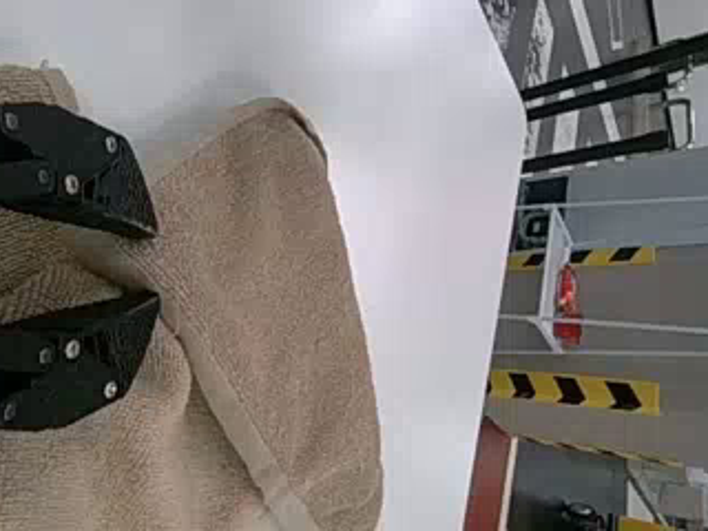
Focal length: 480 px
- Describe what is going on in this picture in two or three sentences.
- A black two-fingered gripper is over a tan cloth lying on a smooth white surface. Beyond the edge of the surface is an indoor space that appears turned sideways, with white frame bars, hazard-striped markings and a red object that looks like a fire extinguisher.
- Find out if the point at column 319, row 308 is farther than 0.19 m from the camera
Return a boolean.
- true
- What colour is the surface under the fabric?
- The surface is white.
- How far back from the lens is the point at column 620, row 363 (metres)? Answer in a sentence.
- That's 1.915 m.
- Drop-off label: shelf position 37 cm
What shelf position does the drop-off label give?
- The label gives a shelf position of 37 cm.
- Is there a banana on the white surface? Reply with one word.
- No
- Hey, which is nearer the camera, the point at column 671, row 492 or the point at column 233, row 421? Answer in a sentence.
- The point at column 233, row 421 is nearer the lens.
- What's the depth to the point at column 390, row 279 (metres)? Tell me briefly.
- Around 0.435 m.
